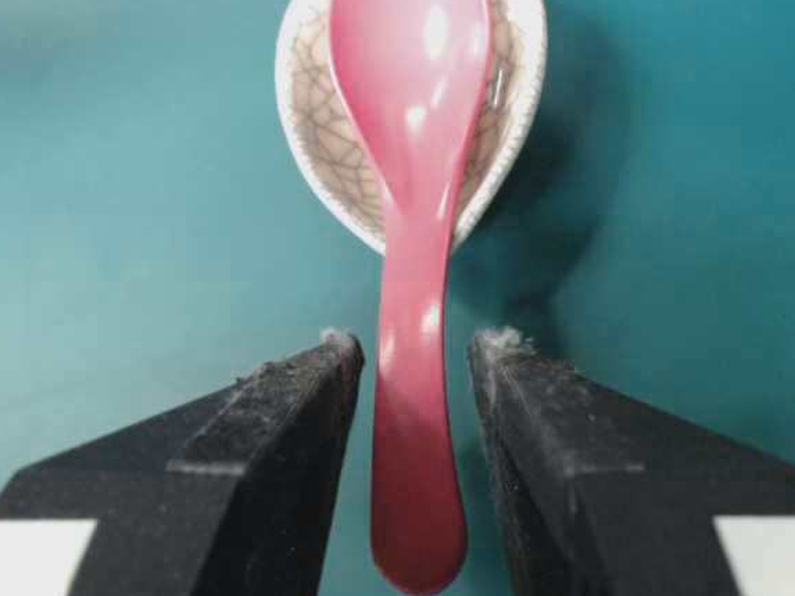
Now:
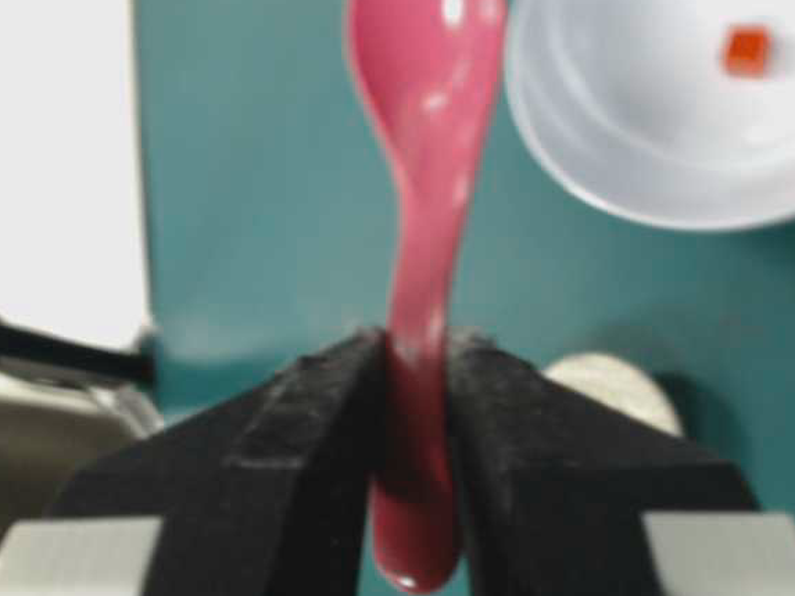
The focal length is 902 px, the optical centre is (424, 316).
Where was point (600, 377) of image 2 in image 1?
out of view
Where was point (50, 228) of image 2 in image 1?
out of view
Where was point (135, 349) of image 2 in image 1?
out of view
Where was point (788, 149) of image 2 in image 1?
out of view
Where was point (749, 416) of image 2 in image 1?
[621, 30]
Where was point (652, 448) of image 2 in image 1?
on the gripper
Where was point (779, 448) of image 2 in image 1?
[658, 64]
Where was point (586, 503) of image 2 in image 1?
on the gripper
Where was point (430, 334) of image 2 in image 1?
moved
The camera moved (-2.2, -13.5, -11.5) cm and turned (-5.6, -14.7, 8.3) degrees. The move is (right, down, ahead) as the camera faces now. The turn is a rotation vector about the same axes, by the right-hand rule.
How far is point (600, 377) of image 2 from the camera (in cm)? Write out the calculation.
Same point in image 1: out of view, so can't triangulate
Estimated depth ≈ 31.2 cm
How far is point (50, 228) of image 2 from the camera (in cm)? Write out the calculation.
Same point in image 1: out of view, so can't triangulate
Estimated depth ≈ 55.0 cm
